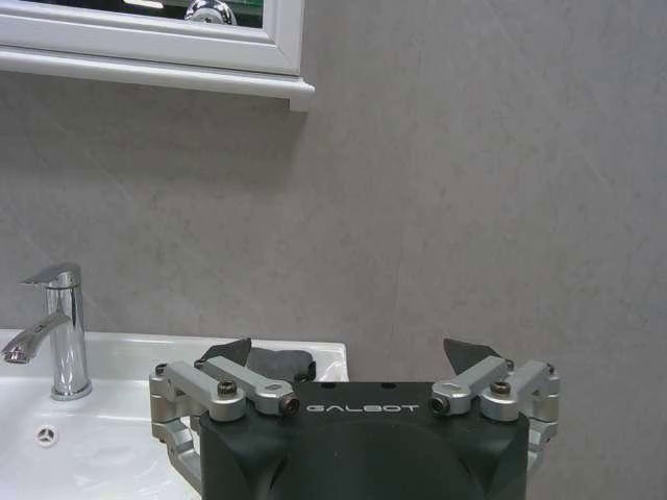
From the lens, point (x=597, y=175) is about 654 millimeters away.
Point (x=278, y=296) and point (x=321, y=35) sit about 399 millimeters from each other.
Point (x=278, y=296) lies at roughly 653 millimeters from the camera.
